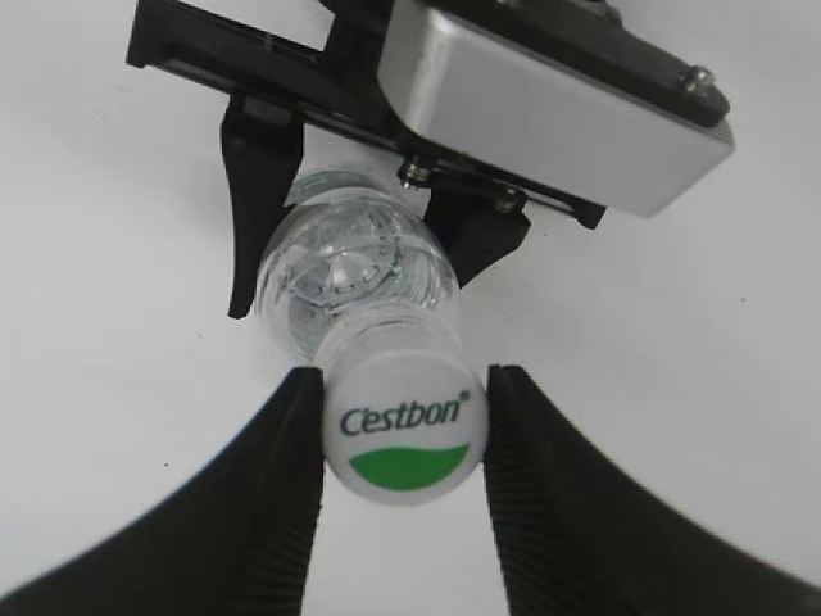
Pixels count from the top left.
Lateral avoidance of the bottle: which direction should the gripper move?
right
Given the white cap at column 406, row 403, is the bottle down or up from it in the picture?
up
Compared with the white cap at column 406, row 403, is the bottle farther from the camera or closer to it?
farther
